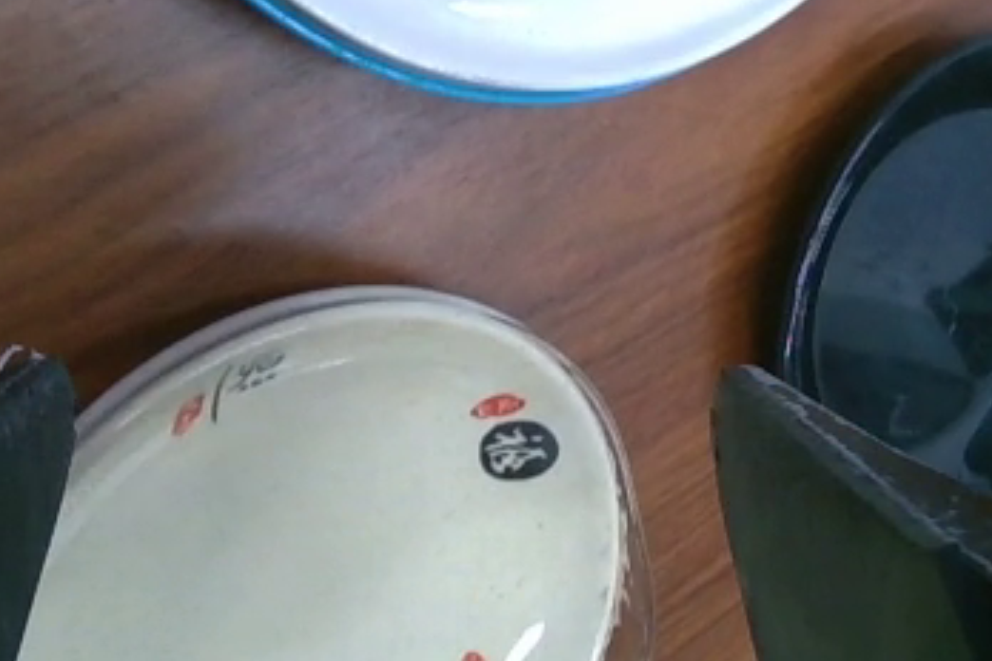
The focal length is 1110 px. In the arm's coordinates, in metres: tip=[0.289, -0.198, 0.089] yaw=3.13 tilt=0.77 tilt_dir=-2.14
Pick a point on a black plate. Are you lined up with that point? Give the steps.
Black plate: pixel (962, 272)
Spot straight below the gripper: (214, 251)
Offset right in the picture: about 0.226 m
Offset up in the picture: about -0.031 m
Picture right, in the arm's axes = (cos(yaw), sin(yaw)) = (cos(3.13), sin(3.13)) = (-1.000, 0.012)
Picture up, in the arm's axes = (-sin(yaw), cos(yaw)) = (-0.012, -1.000)
Move = offset right * picture right + offset up * picture up = 0.226 * (-1.000, 0.012) + (-0.031) * (-0.012, -1.000) = (-0.226, 0.034) m
Target = tip + move = (0.289, -0.198) + (-0.226, 0.034) = (0.063, -0.164) m
Distance to move = sqrt((-0.226)^2 + 0.034^2) = 0.229 m
Lined up (within 0.02 m)? 0.229 >= 0.02, so no
